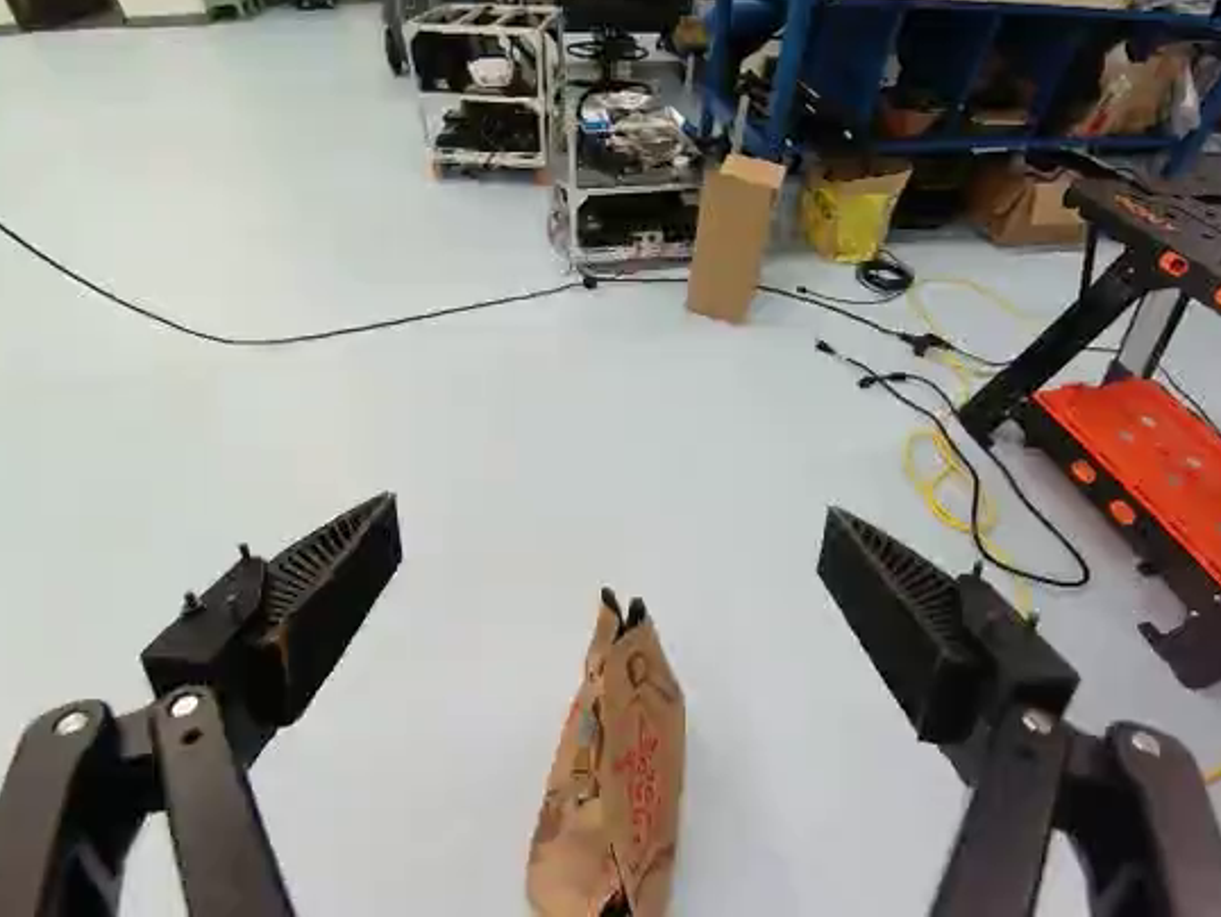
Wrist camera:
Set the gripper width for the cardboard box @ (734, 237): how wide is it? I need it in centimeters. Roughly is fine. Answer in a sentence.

From the image, the width of the cardboard box @ (734, 237) is estimated at 20 cm.

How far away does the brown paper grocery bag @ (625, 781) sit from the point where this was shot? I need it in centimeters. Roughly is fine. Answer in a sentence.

From where the picture was taken, the brown paper grocery bag @ (625, 781) is about 60 cm away.

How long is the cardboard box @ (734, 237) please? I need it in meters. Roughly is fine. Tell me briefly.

Physically, the cardboard box @ (734, 237) is about 0.47 m in length.

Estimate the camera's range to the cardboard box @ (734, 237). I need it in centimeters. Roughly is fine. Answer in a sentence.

From the lens, the cardboard box @ (734, 237) is about 156 cm away.

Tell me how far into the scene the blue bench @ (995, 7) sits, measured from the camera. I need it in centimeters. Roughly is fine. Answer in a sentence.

The blue bench @ (995, 7) has a depth from the camera of 150 cm.

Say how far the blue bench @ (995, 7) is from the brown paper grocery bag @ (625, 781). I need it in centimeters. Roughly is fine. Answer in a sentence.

The brown paper grocery bag @ (625, 781) lies at a distance from the blue bench @ (995, 7) of about 208 cm.

